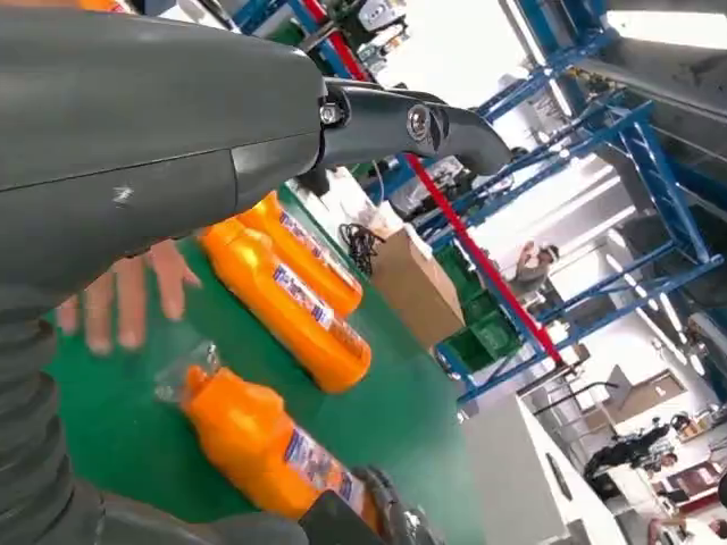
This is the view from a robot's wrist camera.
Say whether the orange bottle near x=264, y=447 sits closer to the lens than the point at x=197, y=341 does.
Yes.
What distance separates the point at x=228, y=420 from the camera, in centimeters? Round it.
36 cm.
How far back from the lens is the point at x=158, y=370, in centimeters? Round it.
41 cm.
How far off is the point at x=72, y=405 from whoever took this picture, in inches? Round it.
13 in.
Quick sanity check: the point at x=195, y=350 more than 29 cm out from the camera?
Yes.
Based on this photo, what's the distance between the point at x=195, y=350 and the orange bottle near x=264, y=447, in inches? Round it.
6 in.
